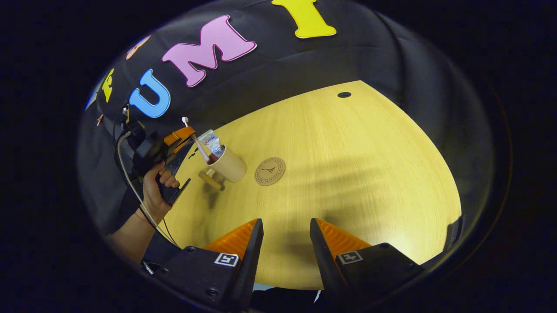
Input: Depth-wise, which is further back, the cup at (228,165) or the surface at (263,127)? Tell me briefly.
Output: The surface at (263,127) is deeper.
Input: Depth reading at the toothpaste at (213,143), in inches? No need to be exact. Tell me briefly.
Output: About 13 inches from the camera.
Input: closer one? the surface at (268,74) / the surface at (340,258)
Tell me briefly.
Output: The surface at (340,258) is closest.
